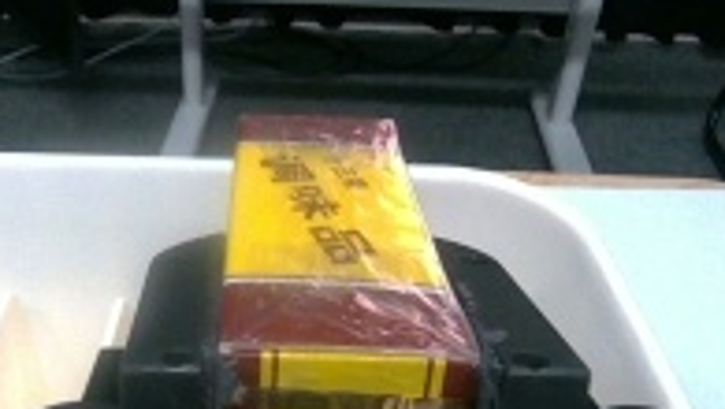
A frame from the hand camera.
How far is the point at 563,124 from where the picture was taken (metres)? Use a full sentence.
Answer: The depth of the point at 563,124 is 1.76 m.
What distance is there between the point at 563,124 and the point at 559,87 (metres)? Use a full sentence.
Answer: The point at 563,124 and the point at 559,87 are 0.08 m apart.
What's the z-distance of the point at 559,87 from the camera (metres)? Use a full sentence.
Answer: Looking through the camera, the point at 559,87 is about 1.74 m away.
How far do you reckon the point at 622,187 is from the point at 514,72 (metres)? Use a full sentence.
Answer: A string stretched from the point at 622,187 to the point at 514,72 would measure 1.73 m.
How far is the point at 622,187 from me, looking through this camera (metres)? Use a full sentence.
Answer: The z-distance from the camera to the point at 622,187 is 0.36 m.
